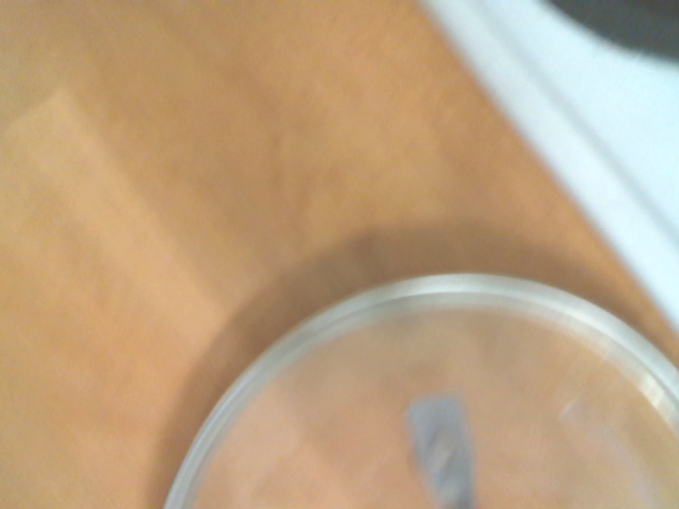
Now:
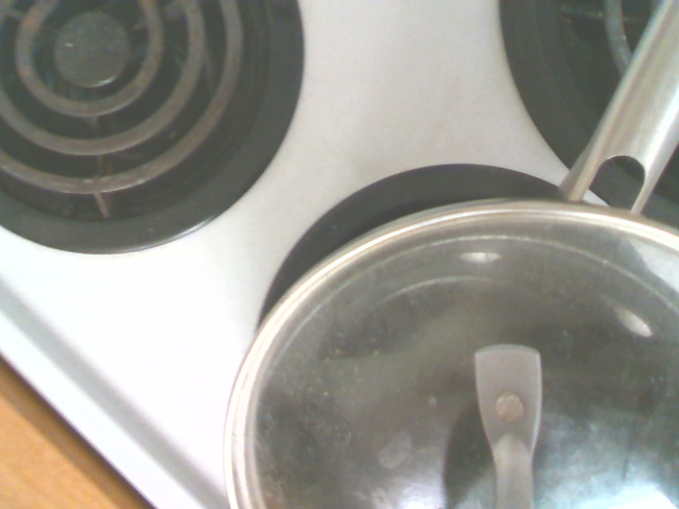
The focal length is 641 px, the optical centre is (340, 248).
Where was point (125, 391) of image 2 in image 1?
out of view
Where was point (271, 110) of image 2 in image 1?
out of view
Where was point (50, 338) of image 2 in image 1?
[623, 174]
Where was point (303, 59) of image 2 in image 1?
out of view
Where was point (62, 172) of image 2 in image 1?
out of view
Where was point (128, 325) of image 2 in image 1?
out of view
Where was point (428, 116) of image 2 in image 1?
out of view
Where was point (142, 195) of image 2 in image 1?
out of view
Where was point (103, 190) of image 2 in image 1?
out of view
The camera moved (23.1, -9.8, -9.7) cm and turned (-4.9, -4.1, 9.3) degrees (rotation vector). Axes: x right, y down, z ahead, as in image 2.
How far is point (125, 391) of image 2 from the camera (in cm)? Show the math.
In image 1: out of view, so can't triangulate
Depth by eye: about 29.4 cm
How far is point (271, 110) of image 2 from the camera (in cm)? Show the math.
In image 1: out of view, so can't triangulate
Depth by eye: about 29.7 cm
